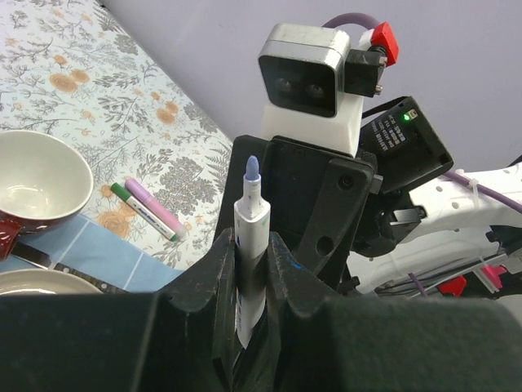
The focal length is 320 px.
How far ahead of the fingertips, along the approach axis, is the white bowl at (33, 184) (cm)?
I'd say 17.4 cm.
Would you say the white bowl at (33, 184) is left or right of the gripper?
Confirmed: left.
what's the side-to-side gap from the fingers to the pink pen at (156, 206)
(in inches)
Just about 5.9 in left.
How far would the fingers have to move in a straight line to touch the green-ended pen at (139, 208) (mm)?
About 367 mm.
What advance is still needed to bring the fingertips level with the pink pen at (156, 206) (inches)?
The pink pen at (156, 206): 8.6 in.
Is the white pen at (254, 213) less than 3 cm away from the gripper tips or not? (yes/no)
No.
